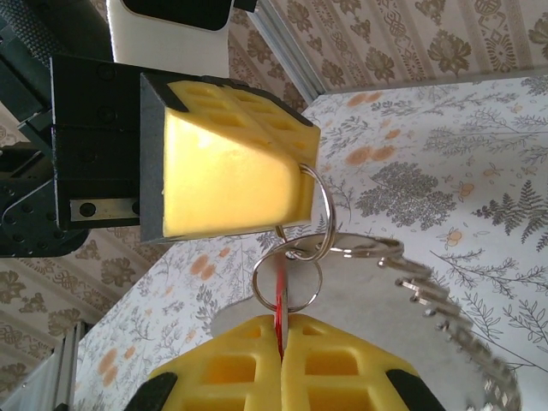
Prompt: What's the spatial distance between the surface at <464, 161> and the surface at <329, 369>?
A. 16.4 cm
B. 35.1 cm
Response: B

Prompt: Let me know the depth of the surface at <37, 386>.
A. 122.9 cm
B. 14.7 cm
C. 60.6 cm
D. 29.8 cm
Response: C

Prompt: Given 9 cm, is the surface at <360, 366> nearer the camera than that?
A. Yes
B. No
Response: A

